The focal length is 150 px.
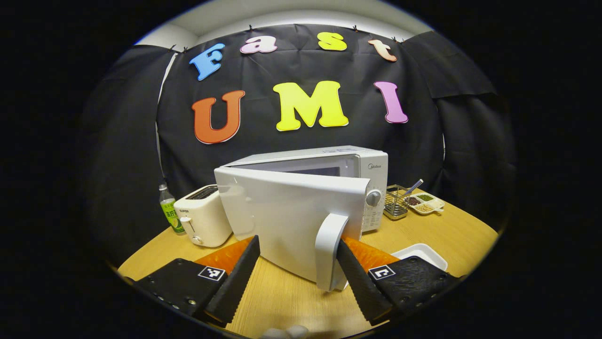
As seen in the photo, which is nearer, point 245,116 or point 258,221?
point 258,221

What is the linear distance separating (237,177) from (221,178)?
71 millimetres

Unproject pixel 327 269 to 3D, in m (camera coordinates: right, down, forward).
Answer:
(0.030, 0.117, 0.124)

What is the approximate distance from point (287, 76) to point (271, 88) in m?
0.117

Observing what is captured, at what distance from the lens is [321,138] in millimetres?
678

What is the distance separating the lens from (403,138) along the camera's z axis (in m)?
0.660

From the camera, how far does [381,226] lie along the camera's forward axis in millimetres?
353

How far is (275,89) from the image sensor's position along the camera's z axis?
62.5cm

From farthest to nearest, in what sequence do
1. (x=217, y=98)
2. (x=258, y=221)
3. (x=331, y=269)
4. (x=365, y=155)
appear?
(x=217, y=98)
(x=365, y=155)
(x=258, y=221)
(x=331, y=269)

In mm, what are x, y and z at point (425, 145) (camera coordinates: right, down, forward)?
(757, -179, 656)

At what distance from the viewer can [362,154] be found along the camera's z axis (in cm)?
28.9

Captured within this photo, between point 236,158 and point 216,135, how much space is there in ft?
0.539

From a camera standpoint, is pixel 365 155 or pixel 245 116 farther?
pixel 245 116

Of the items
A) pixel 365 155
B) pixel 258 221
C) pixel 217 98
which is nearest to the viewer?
pixel 258 221

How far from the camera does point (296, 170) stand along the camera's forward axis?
1.002ft

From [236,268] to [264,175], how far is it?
0.132m

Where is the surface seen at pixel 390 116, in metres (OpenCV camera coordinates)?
(0.479, -0.329, 0.641)

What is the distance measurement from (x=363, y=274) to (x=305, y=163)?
256mm

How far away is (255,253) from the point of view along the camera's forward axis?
12.1 centimetres

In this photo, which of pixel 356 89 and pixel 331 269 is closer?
pixel 331 269

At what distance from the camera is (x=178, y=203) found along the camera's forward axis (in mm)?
295

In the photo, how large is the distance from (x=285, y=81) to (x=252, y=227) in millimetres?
728

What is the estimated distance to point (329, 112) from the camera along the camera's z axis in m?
0.658
